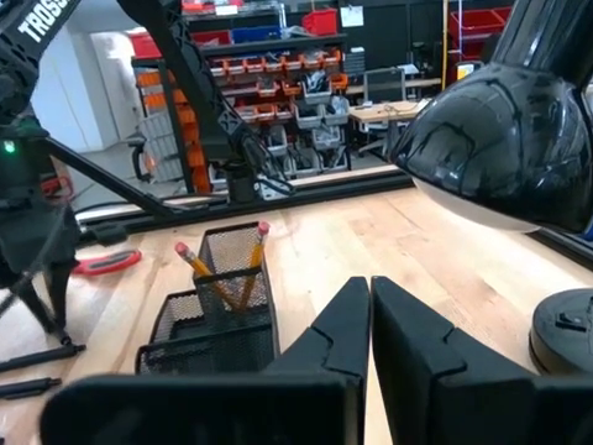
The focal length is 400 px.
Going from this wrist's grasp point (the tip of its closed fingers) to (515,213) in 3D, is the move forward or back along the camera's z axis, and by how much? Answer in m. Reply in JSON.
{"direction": "forward", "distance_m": 0.095}

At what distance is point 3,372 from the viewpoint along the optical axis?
1.279 feet

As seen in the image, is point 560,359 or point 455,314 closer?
point 560,359

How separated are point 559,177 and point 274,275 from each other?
13.75 inches

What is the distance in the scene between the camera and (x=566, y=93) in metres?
0.203

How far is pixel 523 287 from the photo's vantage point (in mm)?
392

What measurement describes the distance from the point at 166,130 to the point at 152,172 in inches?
15.99

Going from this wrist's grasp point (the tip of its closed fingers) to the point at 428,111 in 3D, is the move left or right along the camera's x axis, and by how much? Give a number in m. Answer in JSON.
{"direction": "right", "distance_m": 0.061}

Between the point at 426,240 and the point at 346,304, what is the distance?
0.468 m

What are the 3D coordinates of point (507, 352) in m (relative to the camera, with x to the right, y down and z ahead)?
(0.172, 0.107, 0.311)

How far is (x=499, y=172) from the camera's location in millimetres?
206

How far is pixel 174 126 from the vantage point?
8.172 feet

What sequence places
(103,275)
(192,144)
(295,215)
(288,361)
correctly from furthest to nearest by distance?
(192,144) > (295,215) > (103,275) > (288,361)

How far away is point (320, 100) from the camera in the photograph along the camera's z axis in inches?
83.71

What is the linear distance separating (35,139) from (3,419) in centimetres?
25.0

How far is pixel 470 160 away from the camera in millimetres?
213

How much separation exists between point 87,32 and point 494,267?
4966 mm

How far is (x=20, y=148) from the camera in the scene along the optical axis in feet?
1.284

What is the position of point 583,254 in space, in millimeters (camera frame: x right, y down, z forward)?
(317, 35, 414)

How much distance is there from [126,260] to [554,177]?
1.746 feet

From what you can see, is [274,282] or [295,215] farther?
[295,215]

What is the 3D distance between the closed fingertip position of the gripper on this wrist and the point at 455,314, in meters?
0.301

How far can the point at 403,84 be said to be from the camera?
11.180ft

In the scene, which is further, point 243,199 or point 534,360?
point 243,199

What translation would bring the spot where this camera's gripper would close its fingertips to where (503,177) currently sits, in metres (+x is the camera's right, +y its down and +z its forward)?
(0.092, -0.043, 0.097)

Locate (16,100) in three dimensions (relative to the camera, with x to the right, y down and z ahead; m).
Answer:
(-0.259, -0.113, 0.389)

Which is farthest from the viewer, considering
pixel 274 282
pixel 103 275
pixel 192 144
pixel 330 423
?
pixel 192 144
